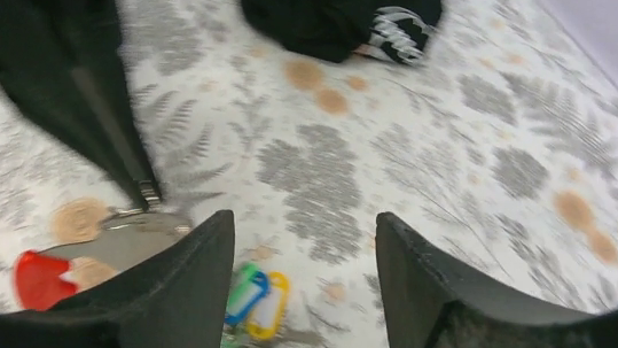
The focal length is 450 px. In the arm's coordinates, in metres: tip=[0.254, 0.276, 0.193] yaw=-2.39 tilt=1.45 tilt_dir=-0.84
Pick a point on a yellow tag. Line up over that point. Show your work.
Yellow tag: pixel (265, 317)
Spot straight below the gripper: (255, 341)
Gap right in the picture ≈ 0.006 m
Gap up in the picture ≈ 0.016 m
Picture right, in the arm's axes = (cos(yaw), sin(yaw)) = (cos(-2.39), sin(-2.39)) = (-0.731, -0.683)
Picture up, in the arm's axes = (-sin(yaw), cos(yaw)) = (0.683, -0.731)
Move = gap right · picture right + gap up · picture up = 0.006 · (-0.731, -0.683) + 0.016 · (0.683, -0.731) = (0.007, -0.016) m
Goal = tip + move = (0.254, 0.276) + (0.007, -0.016) = (0.261, 0.260) m
Distance to move = √(0.007² + (-0.016)²) = 0.017 m
Lined up to begin with (within 0.02 m)? 0.017 < 0.02, so yes
